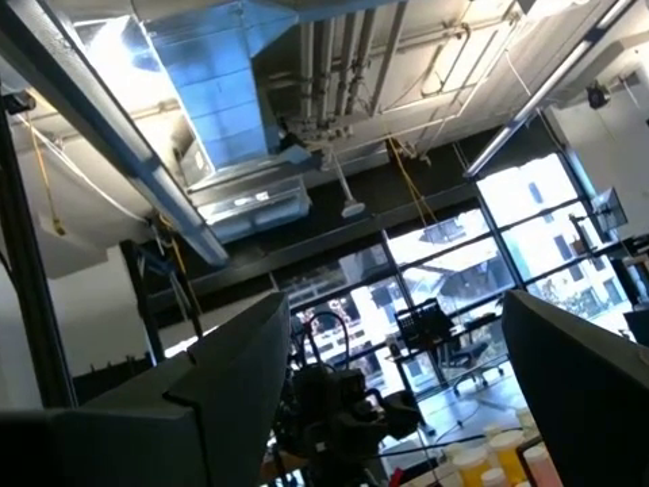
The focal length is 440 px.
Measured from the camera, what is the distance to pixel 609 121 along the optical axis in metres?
4.24

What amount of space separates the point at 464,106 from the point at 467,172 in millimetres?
743

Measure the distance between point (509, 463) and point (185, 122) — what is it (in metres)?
3.30

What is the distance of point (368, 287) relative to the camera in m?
4.71

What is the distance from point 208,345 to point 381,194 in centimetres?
500.8

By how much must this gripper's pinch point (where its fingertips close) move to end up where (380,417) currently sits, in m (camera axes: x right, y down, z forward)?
(0.053, 0.210, 0.466)

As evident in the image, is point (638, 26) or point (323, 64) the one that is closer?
point (323, 64)

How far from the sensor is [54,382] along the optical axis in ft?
2.26

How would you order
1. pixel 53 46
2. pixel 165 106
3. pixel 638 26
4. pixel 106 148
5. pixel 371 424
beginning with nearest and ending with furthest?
pixel 371 424, pixel 53 46, pixel 106 148, pixel 165 106, pixel 638 26

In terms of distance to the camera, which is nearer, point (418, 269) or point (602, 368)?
point (602, 368)

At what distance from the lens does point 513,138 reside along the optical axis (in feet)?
16.05

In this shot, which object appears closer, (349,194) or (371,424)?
(371,424)

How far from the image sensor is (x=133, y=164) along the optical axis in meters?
2.65

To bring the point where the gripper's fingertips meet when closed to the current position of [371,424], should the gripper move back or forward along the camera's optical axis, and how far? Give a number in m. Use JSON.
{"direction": "forward", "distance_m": 0.447}

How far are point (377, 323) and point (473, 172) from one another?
200.4cm

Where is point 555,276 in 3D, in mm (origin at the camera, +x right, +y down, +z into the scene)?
(2403, 345, 4387)

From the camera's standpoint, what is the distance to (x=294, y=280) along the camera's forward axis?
4827 mm

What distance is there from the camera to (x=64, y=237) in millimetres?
3958

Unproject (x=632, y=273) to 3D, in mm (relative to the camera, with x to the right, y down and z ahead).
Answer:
(2728, 271, 3655)

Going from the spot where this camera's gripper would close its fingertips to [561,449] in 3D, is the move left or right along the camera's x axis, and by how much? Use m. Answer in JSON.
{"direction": "right", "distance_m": 0.024}

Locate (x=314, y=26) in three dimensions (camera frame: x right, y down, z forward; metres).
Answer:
(-0.066, -1.508, 3.065)

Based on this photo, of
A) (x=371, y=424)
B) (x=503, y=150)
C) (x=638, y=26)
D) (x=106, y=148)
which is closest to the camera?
(x=371, y=424)

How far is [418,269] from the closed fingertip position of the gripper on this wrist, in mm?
4708

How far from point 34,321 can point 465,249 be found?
4.47 m

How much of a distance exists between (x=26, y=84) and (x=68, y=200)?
1842 millimetres

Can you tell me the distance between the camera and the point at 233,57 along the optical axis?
268.5cm

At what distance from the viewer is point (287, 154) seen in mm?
4023
